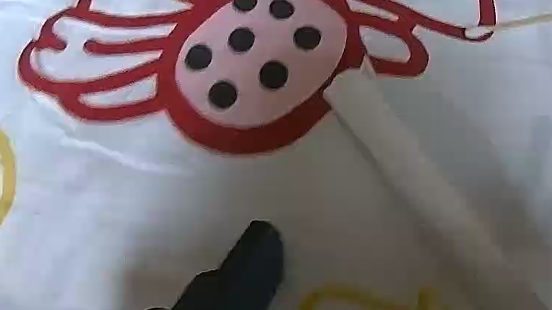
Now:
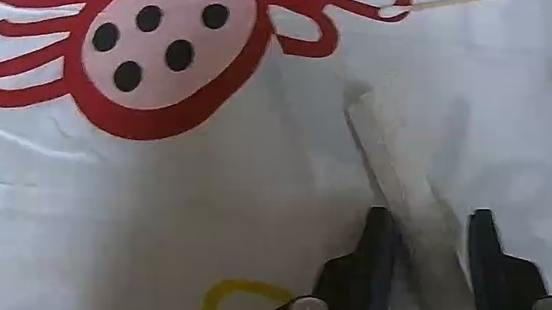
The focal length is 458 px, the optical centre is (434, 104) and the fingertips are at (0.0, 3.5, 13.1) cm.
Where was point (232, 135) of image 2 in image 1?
[329, 151]
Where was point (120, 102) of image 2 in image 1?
[216, 119]
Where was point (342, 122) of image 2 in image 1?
[432, 139]
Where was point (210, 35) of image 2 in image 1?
[303, 55]
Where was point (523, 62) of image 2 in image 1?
out of view
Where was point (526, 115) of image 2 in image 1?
out of view
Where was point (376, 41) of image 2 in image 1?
[463, 61]
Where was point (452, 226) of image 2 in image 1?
[536, 239]
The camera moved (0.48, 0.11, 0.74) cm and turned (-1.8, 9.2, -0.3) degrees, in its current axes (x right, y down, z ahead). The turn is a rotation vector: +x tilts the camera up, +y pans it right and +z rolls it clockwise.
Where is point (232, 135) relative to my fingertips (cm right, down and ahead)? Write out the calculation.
In image 1: (329, 151)
Lens distortion: too large to triangulate
Depth by eye ~ 12.7 cm
Right of the camera ~ -6.0 cm
Down from the camera ~ 0.9 cm
From the fingertips = (right, down, depth) - fingertips = (-6.0, 0.9, 12.7) - (0.0, 3.5, 13.1) = (-6.0, -2.6, -0.4) cm
If I closed now, would that point be between the fingertips? no
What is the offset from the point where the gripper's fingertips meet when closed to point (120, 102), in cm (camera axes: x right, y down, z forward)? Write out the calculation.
In image 1: (216, 119)
Lens distortion: too large to triangulate
Depth by eye ~ 11.7 cm
Right of the camera ~ -9.7 cm
Down from the camera ~ -0.1 cm
From the fingertips = (right, down, depth) - fingertips = (-9.7, -0.1, 11.7) - (0.0, 3.5, 13.1) = (-9.7, -3.6, -1.4) cm
If I closed now, would that point be between the fingertips? no
